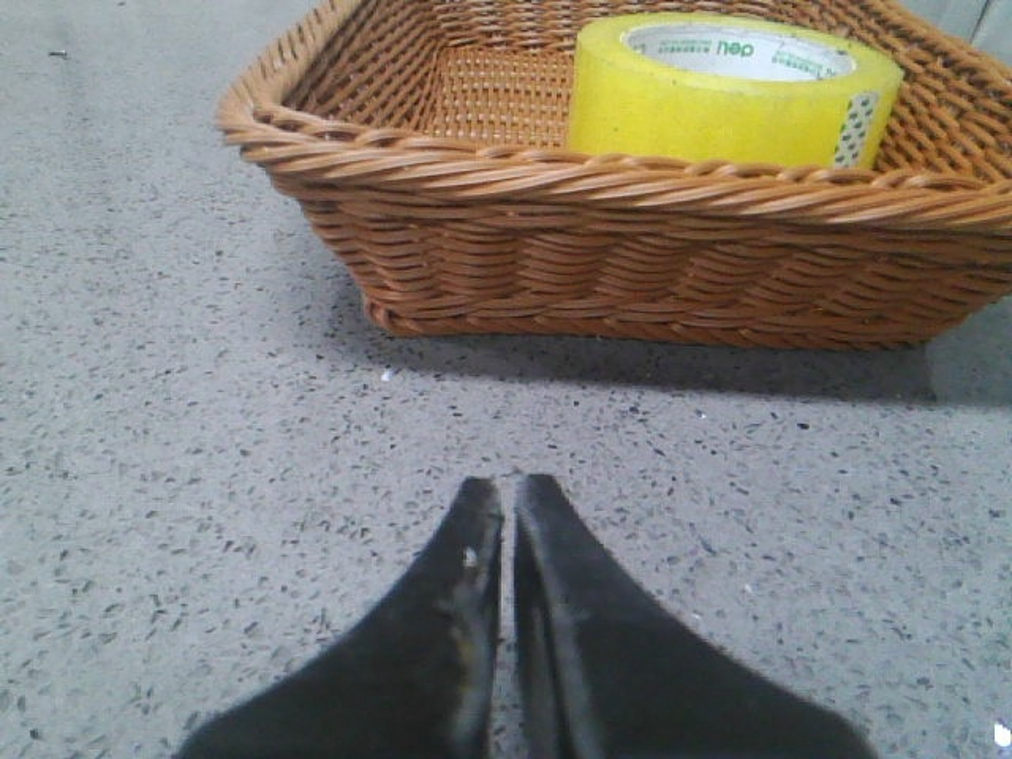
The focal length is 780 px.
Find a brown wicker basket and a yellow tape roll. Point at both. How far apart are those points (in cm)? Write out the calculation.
Brown wicker basket: pixel (633, 237), depth ≈ 18.8 cm
Yellow tape roll: pixel (720, 89), depth ≈ 23.6 cm
Offset across the image ≈ 6.1 cm
Depth offset = 23.6 - 18.8 = 4.8 cm
Straight-line distance = √(offset across the image² + depth offset²) = √(6.1² + 4.8²) = 7.8 cm
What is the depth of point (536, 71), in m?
0.420
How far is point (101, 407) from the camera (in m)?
0.200
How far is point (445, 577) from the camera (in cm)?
8.1
